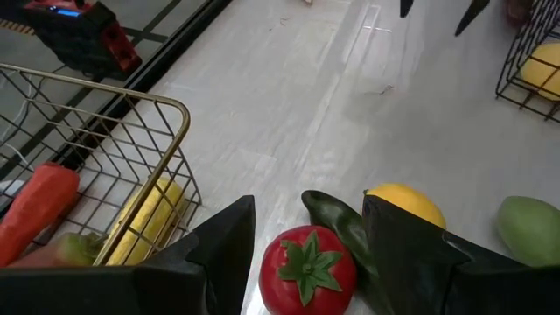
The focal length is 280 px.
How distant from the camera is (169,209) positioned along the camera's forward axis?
0.255m

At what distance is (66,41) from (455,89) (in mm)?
1907

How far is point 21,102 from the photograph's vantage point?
1.625 m

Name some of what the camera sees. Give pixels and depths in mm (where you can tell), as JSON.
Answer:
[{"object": "round yellow fruit", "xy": [404, 204]}, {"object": "round green fruit", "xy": [531, 229], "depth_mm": 211}, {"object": "long dark green vegetable", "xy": [337, 222], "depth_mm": 231}]

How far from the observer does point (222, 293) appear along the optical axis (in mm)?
68

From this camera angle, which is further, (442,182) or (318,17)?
(318,17)

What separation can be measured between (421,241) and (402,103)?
0.297m

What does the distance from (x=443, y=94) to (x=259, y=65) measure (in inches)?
9.26

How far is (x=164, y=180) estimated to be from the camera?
0.850ft

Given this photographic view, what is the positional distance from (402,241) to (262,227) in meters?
0.200

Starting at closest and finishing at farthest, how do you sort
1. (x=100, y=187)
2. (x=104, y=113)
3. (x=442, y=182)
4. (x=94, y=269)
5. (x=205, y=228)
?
(x=94, y=269)
(x=205, y=228)
(x=442, y=182)
(x=100, y=187)
(x=104, y=113)

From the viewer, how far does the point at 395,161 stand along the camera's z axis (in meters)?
0.292

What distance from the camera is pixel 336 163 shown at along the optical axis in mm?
296

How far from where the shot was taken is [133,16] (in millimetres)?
2023

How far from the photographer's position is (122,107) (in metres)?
0.354

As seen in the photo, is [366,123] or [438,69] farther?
[438,69]

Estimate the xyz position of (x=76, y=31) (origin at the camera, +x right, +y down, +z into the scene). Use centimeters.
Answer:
(-104.2, -65.2, 141.5)

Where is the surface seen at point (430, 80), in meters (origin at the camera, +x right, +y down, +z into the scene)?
(0.183, -0.099, 0.349)
